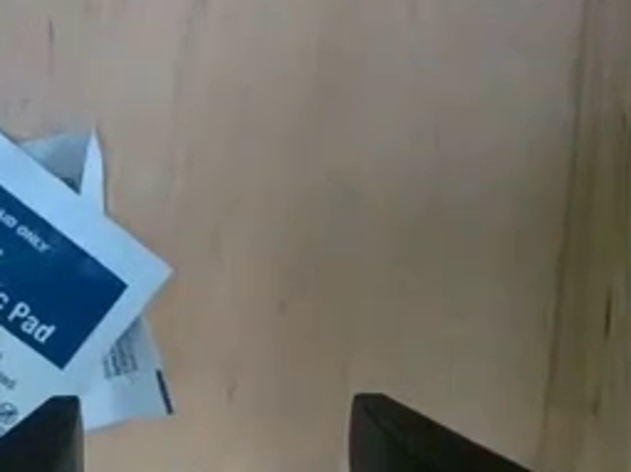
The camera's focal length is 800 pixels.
Between the point at 58,295 and the point at 530,263, which is further from where the shot was taken?
=> Probably the point at 530,263.
What's the camera depth reading for the point at 421,324?
=> The point at 421,324 sits about 14.7 cm away.
How far off is the point at 345,65 from the point at 421,324?
=> Somewhere around 4.7 cm.
How far back from the lens is the point at 570,72?
=> Its depth is about 15.0 cm.
Need depth of the point at 421,352 from the camera.
=> Looks like 14.7 cm.
